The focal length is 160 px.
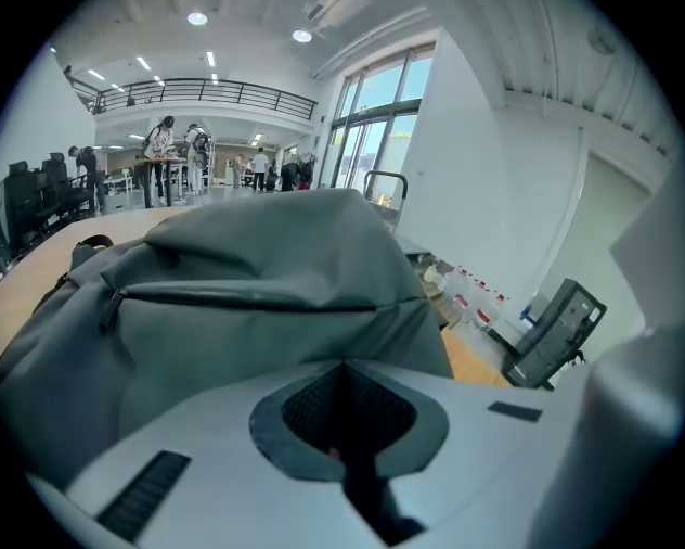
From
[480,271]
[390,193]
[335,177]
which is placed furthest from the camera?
[335,177]

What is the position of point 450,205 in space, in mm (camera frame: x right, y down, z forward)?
(1529, -982, 1984)

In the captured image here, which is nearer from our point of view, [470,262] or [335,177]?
[470,262]

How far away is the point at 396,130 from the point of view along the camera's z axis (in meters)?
2.842

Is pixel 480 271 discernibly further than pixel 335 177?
No

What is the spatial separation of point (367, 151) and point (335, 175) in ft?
4.495

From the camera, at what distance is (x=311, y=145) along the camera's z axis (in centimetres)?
500.3

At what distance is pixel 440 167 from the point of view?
199.9 cm

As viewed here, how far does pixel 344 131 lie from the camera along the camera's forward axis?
402.0cm

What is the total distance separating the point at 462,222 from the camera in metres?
1.884

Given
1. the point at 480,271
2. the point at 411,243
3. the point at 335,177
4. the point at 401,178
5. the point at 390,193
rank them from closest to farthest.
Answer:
the point at 401,178 < the point at 480,271 < the point at 411,243 < the point at 390,193 < the point at 335,177

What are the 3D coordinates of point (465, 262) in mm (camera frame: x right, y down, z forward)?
(1649, -173, 1894)

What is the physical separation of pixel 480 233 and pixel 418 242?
3.072 ft

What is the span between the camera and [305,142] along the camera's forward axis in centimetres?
533.7

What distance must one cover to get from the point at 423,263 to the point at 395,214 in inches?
42.03

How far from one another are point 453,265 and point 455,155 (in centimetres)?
160.3

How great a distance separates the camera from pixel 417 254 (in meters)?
2.096

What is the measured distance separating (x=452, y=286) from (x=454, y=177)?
5.082 feet

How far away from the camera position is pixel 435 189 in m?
2.132

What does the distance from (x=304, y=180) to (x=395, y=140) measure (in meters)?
3.394

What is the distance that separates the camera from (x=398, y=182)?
2.665 meters

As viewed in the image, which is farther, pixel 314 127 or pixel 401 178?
pixel 314 127

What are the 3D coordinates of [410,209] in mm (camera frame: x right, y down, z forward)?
(1136, -1086, 2532)
